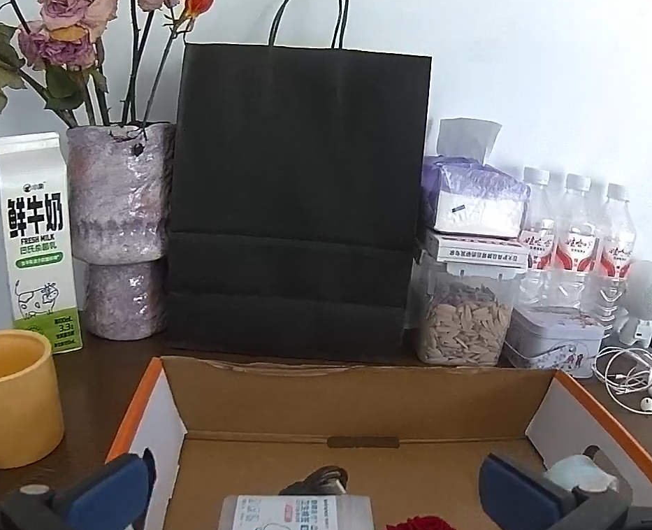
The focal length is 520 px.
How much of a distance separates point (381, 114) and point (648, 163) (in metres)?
0.419

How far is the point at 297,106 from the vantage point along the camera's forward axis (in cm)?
51.1

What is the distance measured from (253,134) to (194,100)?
0.233 ft

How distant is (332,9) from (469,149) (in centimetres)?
23.4

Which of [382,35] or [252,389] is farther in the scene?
[382,35]

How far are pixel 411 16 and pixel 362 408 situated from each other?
1.519 feet

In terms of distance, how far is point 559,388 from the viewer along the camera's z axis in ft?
1.293

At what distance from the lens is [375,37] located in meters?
0.588

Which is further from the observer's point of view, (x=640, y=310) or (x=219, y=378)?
(x=640, y=310)

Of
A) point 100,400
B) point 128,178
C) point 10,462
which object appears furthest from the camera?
point 128,178

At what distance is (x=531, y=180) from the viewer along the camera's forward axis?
0.607 meters

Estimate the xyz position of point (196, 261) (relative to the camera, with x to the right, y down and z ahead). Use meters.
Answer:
(-0.136, -0.006, 0.541)

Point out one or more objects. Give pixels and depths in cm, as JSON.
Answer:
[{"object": "seed jar", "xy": [465, 317], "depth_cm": 55.1}, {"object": "pale shimmery wrapped ball", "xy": [576, 475], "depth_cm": 28.3}, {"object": "yellow mug", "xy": [0, 401], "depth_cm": 30.5}, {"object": "milk carton", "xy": [38, 244], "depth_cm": 47.3}, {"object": "black paper bag", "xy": [297, 198], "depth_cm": 52.8}, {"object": "open cardboard box", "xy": [360, 405], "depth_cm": 39.7}]

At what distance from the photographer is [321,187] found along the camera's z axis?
1.723 feet

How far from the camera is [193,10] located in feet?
1.228

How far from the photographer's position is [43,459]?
1.113 ft

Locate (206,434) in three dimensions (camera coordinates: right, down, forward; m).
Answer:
(-0.094, 0.132, 0.388)

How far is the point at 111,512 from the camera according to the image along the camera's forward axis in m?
0.103
